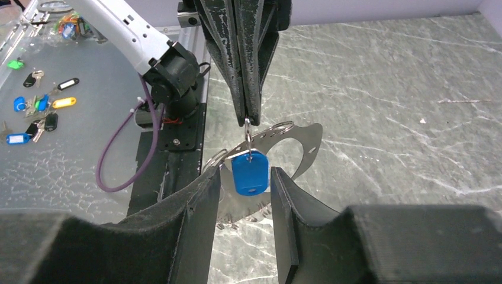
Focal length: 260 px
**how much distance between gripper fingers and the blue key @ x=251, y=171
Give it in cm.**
The gap from the gripper tips to the blue key @ x=251, y=171 is around 0.4 cm.

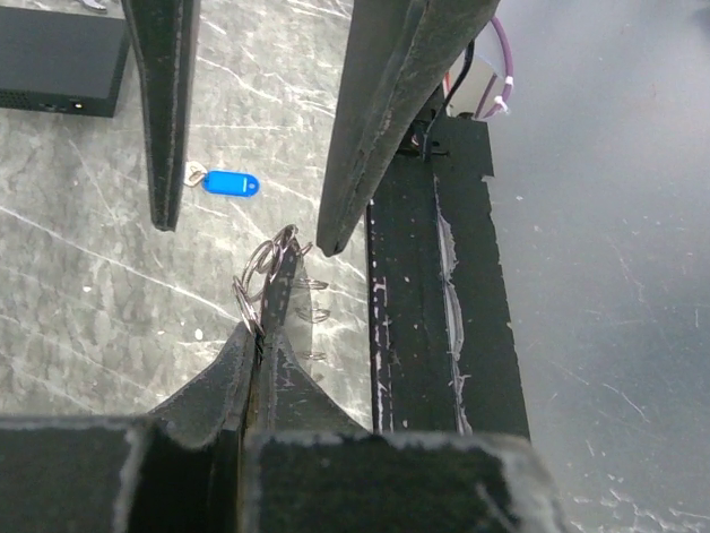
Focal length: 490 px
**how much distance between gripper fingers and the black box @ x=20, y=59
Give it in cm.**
The gap from the gripper tips to the black box @ x=20, y=59 is around 41.7 cm.

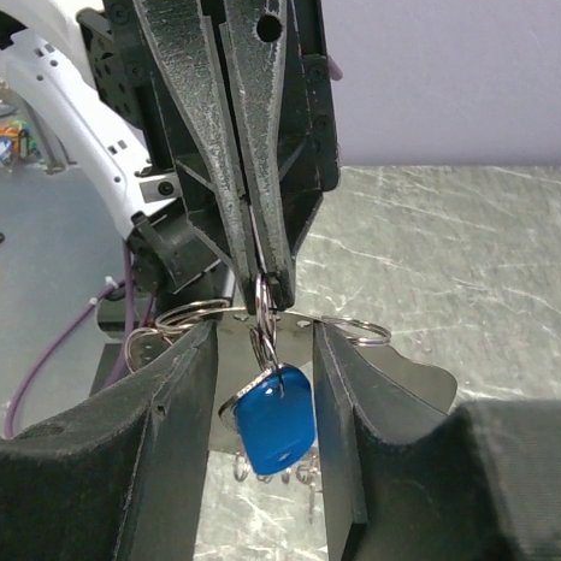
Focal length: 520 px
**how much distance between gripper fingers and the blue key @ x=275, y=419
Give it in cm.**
The gap from the gripper tips to the blue key @ x=275, y=419 is around 2.4 cm.

